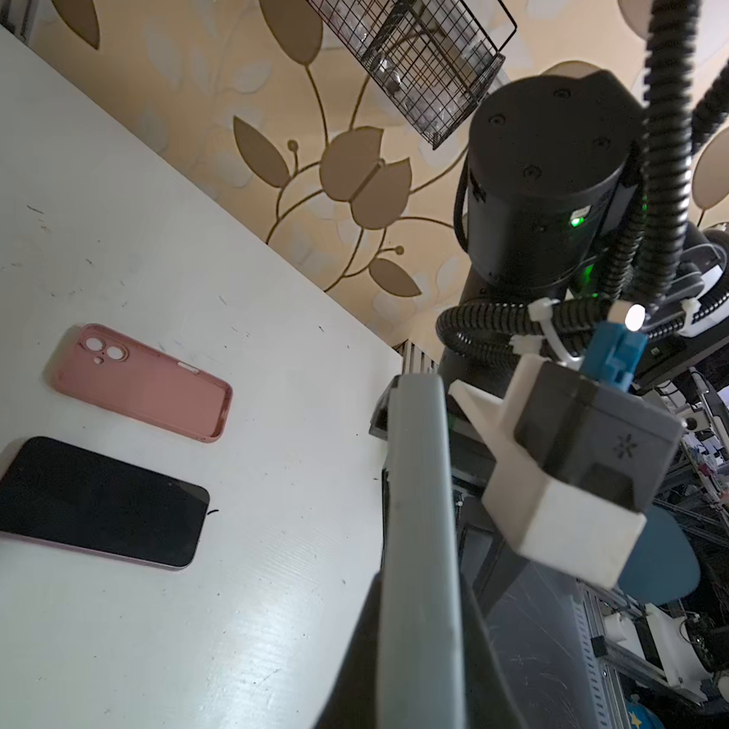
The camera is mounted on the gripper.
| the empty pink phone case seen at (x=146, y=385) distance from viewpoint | 16.2 inches |
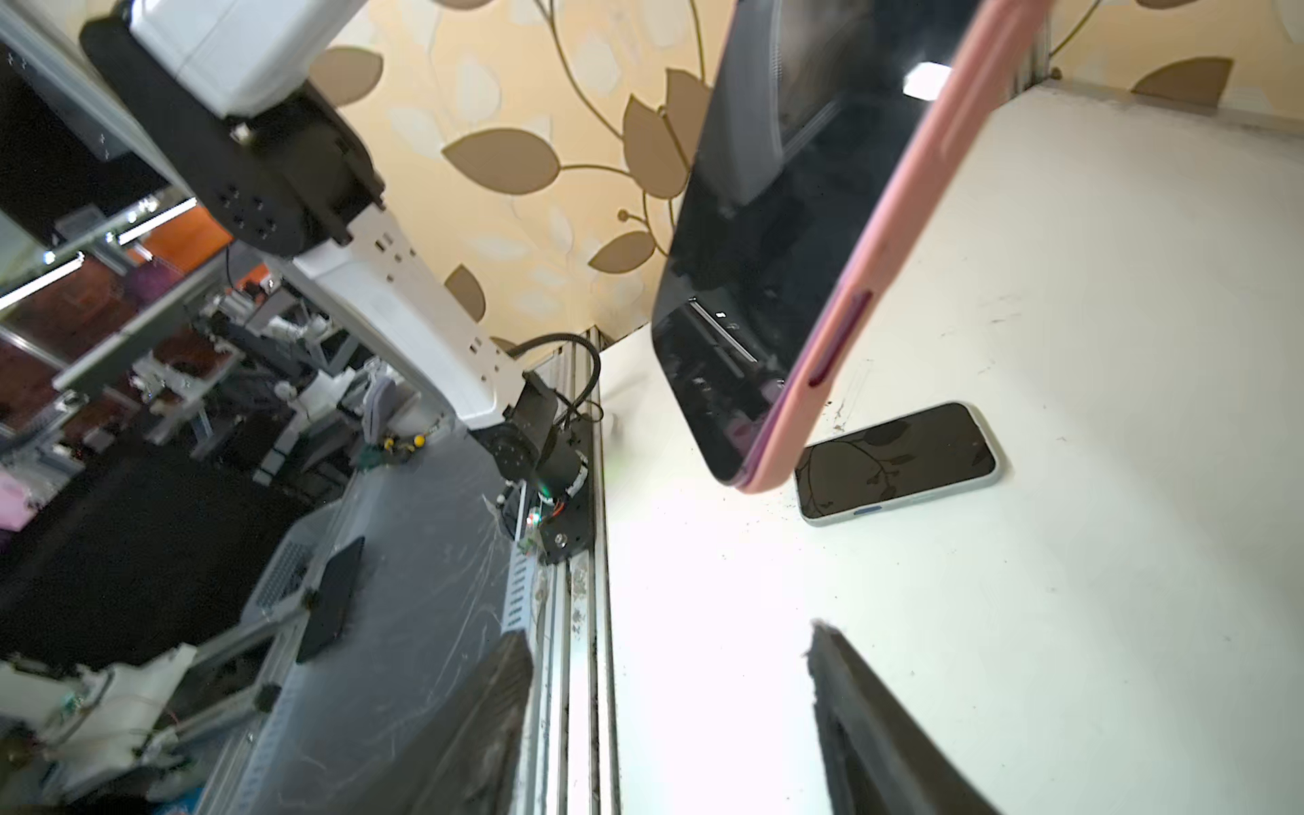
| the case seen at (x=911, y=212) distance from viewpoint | 3.1 inches |
